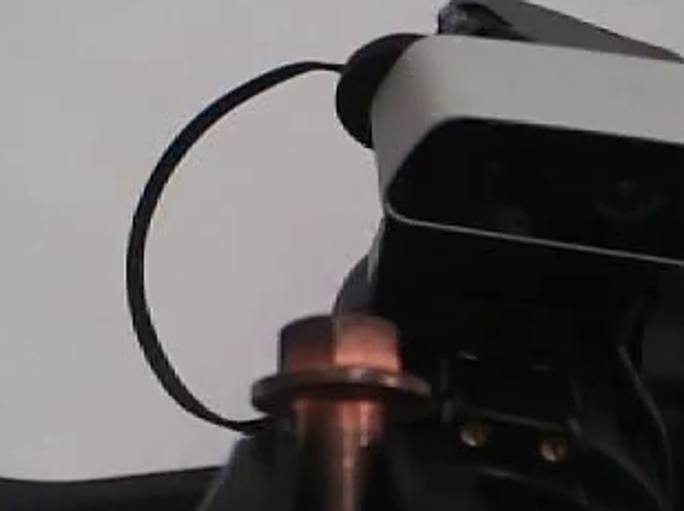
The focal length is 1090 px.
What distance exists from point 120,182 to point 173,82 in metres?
0.070

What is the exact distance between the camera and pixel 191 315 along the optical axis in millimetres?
675

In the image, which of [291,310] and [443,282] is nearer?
[443,282]

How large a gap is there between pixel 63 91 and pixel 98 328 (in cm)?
14.8

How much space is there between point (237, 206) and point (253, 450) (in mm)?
552

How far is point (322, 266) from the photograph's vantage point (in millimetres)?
661

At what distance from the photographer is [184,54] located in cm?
64.2

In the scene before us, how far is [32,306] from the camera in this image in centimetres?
68.3

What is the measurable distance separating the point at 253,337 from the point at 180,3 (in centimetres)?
20.6

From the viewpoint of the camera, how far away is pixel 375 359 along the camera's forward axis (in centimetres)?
11.4

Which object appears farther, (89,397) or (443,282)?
(89,397)

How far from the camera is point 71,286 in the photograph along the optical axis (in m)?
0.678

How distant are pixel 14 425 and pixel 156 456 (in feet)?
0.307

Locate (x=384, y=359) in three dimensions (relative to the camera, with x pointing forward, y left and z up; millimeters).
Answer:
(115, -4, -11)

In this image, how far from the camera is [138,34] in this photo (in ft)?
2.107

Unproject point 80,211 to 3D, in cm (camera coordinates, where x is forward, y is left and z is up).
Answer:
(66.8, 16.0, 2.7)

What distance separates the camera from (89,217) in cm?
66.8

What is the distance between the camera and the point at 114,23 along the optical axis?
642mm

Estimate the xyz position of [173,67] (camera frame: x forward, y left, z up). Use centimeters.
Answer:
(64.5, 10.0, 11.2)

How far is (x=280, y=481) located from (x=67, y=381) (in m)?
0.615
